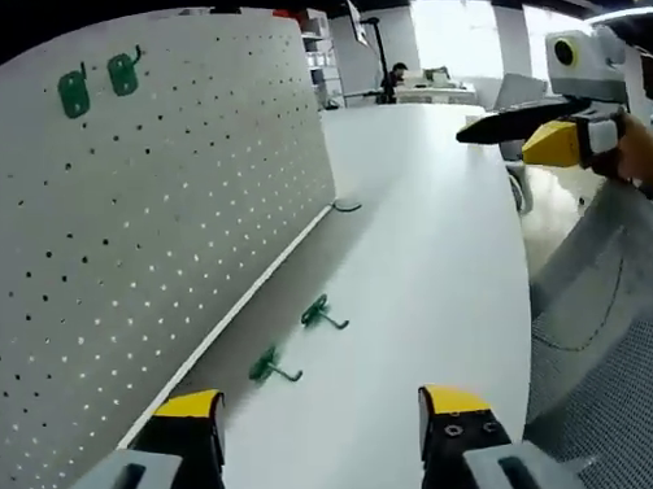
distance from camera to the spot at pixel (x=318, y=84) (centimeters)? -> 378.5 centimeters.
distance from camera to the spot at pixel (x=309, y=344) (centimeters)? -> 28.2 centimeters.
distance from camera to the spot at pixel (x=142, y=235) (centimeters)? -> 21.6 centimeters.
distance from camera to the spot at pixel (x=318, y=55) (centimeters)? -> 361.2 centimeters.
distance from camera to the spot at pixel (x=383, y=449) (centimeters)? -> 17.4 centimeters.
